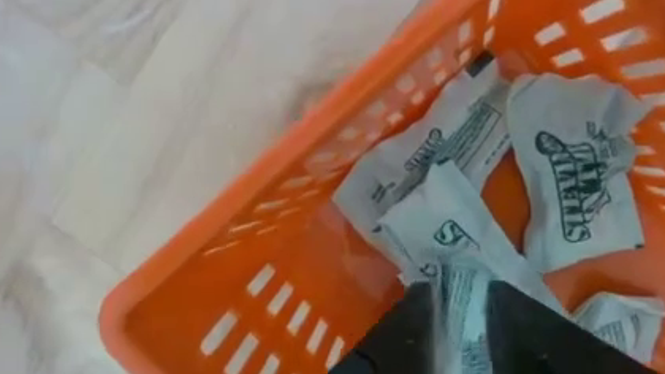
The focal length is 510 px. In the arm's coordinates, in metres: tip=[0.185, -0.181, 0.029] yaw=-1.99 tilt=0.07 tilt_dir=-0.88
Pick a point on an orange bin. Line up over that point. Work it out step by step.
Orange bin: pixel (214, 314)
Spot straight below the gripper: (447, 270)
Offset right in the image ≈ -0.051 m
Offset up in the image ≈ -0.002 m
Image right, in the arm's axes = (cos(yaw), sin(yaw)) = (cos(-1.99), sin(-1.99)) = (-0.407, -0.913)
Image up, in the arm's axes = (-sin(yaw), cos(yaw)) = (0.913, -0.407)
Move = offset right × image right + offset up × image up = -0.051 × (-0.407, -0.913) + (-0.002) × (0.913, -0.407) = (0.019, 0.047) m
Goal = tip + move = (0.185, -0.181) + (0.019, 0.047) = (0.204, -0.134) m
Distance to move = √(0.019² + 0.047²) = 0.051 m
Lined up to begin with (within 0.02 m)? 0.051 ≥ 0.02, so no
